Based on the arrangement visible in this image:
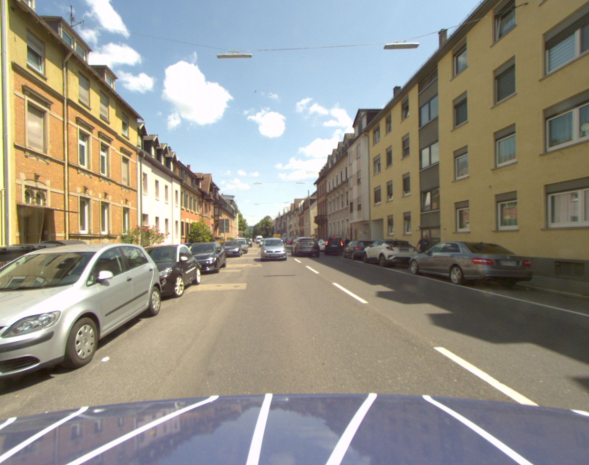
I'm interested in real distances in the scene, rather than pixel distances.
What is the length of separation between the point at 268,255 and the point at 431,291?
11810mm

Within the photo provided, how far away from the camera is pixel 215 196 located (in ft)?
157

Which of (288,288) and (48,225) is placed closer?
(288,288)

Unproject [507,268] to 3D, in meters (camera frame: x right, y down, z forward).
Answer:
(6.22, 1.08, 9.63)

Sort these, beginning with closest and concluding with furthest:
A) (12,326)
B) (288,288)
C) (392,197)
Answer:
(12,326)
(288,288)
(392,197)

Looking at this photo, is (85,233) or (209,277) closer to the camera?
(209,277)

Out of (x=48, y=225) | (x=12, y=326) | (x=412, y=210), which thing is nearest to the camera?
(x=12, y=326)

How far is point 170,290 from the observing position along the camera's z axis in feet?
25.1

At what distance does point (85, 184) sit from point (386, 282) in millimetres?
15014

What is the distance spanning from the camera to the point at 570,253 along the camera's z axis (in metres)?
11.1

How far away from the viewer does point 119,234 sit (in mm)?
18484

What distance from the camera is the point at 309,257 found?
26.0 m

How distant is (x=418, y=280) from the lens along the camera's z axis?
12.7 metres

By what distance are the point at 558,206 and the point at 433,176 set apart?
780cm

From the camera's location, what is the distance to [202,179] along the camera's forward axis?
42.7 metres

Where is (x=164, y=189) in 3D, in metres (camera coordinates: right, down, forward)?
(-11.78, -3.83, 26.71)

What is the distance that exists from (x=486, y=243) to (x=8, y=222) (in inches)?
777

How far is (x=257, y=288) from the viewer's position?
10.1m

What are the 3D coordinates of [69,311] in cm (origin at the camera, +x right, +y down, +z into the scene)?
(-282, 98, 357)

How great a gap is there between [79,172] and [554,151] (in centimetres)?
1991

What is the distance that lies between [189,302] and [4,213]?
26.2 feet

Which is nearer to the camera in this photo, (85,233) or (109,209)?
(85,233)

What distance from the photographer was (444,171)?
60.0 feet
